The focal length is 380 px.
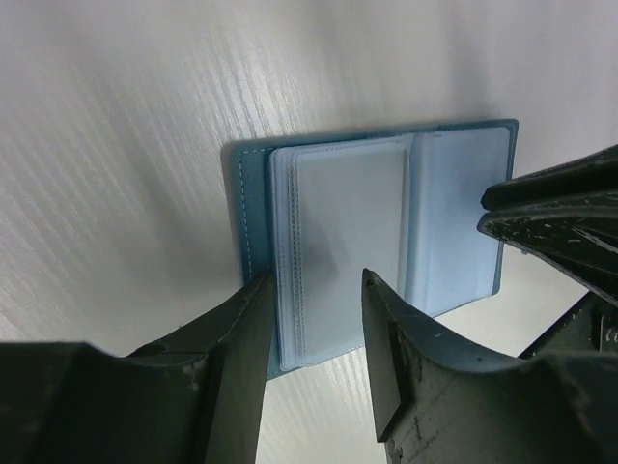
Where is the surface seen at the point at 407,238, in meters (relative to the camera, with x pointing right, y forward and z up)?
(0.045, 0.184, -0.003)

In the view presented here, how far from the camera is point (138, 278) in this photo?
129 mm

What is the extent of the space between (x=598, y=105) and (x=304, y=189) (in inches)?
8.91

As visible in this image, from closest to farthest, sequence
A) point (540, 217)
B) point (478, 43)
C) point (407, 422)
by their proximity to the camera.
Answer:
point (407, 422) < point (540, 217) < point (478, 43)

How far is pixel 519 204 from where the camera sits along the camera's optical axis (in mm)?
170

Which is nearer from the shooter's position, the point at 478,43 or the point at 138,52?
the point at 138,52

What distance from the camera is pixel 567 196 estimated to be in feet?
0.51

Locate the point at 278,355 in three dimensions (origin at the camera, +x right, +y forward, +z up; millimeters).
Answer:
(-16, 167, -54)

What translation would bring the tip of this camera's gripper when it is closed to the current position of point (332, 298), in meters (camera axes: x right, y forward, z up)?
(0.008, 0.022, -0.011)

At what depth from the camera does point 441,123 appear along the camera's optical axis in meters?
0.18

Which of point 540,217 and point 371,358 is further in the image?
point 540,217

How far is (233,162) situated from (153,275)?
4.8cm

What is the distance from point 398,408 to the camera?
7.9 cm

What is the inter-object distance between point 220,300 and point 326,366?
0.07 m

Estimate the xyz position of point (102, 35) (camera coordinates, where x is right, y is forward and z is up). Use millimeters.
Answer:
(-60, 106, 56)

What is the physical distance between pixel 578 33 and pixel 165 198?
245 mm

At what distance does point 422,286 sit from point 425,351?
0.13 meters

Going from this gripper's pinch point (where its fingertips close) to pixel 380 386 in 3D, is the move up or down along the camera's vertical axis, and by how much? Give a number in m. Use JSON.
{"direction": "down", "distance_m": 0.022}

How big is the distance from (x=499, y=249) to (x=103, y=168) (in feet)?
0.69

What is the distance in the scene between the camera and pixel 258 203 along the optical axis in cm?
14.2

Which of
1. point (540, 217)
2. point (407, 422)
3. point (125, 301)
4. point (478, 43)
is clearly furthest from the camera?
point (478, 43)

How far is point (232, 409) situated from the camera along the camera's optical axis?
8.0 cm

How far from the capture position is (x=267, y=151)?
0.454ft

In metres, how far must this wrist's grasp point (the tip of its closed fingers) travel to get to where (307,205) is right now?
0.03

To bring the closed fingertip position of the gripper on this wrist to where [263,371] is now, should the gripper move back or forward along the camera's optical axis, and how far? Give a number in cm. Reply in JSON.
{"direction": "back", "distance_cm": 2.7}

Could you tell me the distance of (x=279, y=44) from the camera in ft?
0.43

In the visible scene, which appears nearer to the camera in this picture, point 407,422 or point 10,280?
point 407,422
